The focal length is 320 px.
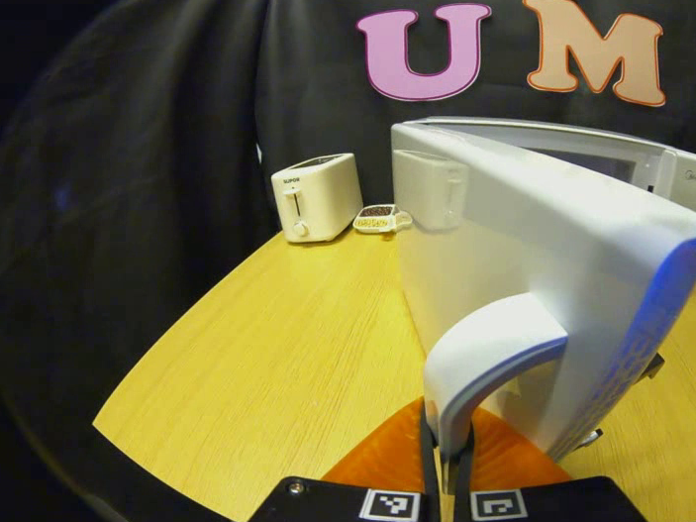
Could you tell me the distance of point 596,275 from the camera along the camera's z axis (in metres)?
0.06

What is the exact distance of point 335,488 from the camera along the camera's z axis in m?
0.07

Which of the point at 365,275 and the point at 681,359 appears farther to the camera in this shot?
the point at 365,275

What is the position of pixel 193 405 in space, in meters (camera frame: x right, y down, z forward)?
(-0.181, 0.166, 0.280)

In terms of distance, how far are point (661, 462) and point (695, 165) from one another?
1.205 ft

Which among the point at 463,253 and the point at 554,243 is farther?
the point at 463,253

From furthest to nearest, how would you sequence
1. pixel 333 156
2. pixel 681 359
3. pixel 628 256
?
pixel 333 156 > pixel 681 359 > pixel 628 256

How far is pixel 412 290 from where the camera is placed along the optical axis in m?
0.31

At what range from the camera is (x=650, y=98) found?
0.36 metres

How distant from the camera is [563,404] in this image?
75 mm

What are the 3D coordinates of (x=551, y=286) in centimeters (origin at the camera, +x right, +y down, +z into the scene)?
(5.9, 0.8, 7.8)

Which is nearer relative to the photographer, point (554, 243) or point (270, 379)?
point (554, 243)

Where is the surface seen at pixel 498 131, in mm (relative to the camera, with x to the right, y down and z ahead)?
(139, -151, 264)

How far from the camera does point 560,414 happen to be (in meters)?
0.08

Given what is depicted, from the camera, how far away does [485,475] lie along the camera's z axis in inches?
2.79

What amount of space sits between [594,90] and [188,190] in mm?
943

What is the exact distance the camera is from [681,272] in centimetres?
4.2

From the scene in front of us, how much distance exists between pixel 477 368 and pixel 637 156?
0.34 meters

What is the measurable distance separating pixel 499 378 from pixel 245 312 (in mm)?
404

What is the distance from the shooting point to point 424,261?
240mm

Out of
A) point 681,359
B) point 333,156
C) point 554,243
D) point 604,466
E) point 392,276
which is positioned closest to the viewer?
point 554,243

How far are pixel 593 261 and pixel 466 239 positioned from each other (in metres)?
0.09

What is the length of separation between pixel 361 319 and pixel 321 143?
55.7 centimetres
